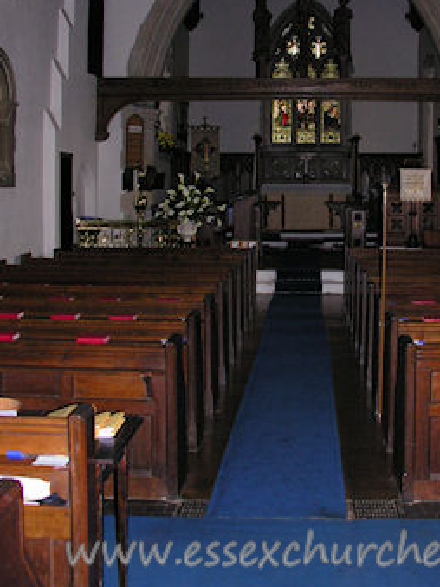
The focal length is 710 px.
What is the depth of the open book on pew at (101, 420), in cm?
277.8
